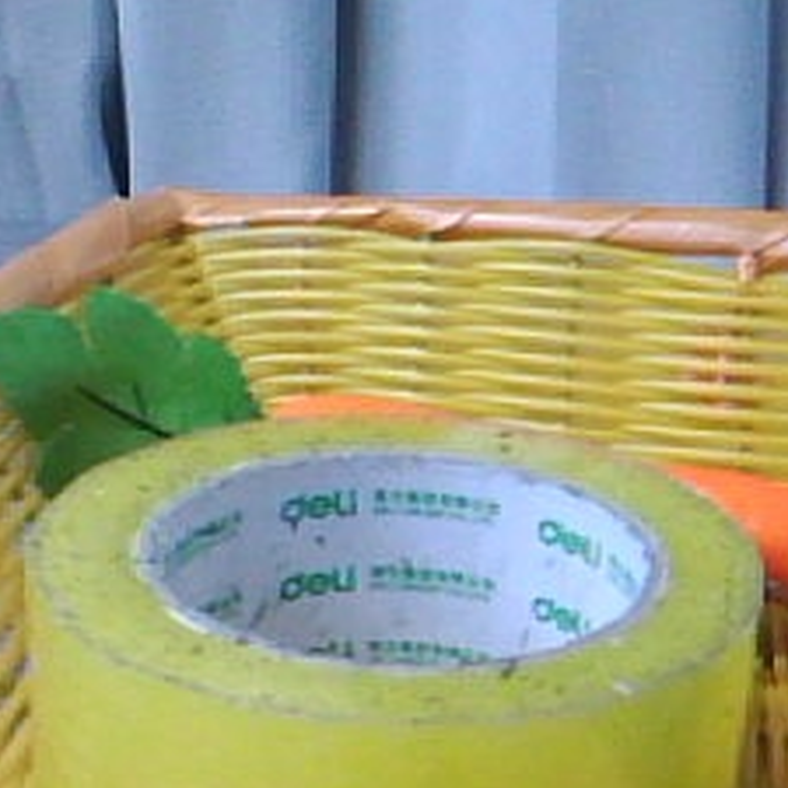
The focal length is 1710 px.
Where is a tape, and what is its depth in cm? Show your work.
Position in the image: (260, 688)
Edge pixels: (31, 603), (754, 661)
Span in pixels = √((754 - 31)² + (661 - 603)²) = 725 px
Real span ≈ 10.1 cm
Depth = focal length × real span / span in pixels = 1710 × 10.1 / 725 = 23.8 cm
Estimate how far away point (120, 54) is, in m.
0.623
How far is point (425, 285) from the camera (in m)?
0.424
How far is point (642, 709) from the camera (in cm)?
22.6
